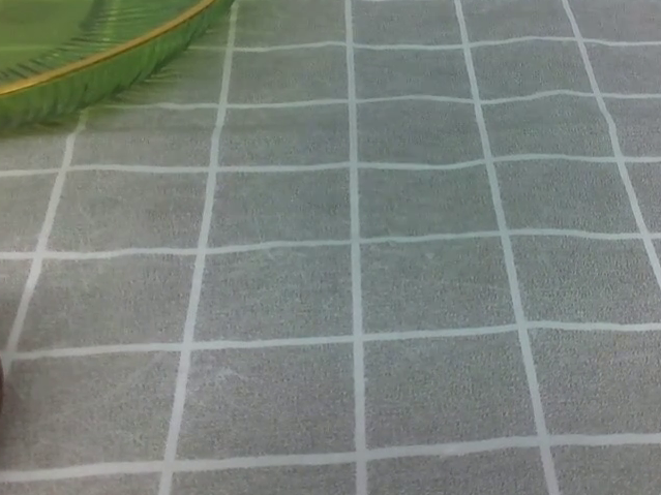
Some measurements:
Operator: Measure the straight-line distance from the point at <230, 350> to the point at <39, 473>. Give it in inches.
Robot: 2.2 in
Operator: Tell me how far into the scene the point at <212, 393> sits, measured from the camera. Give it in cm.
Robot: 26.2 cm
